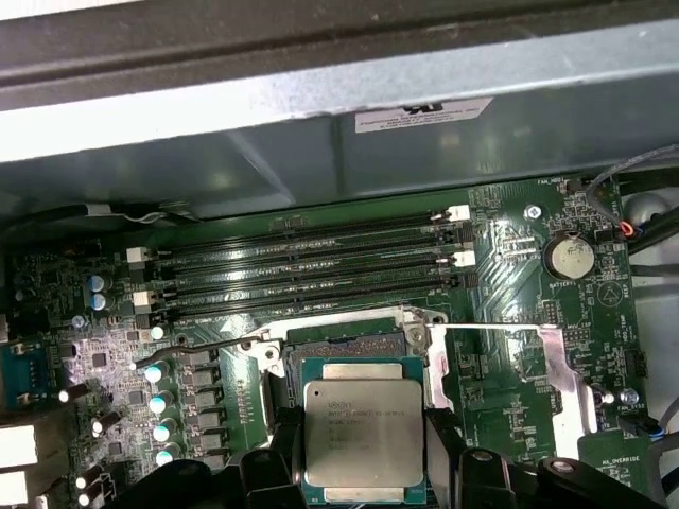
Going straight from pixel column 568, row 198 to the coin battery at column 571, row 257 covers 0.029 meters.
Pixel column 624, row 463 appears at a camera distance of 0.202 meters.
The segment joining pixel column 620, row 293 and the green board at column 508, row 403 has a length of 0.076 meters.
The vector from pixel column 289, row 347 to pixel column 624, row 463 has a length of 0.173 meters.
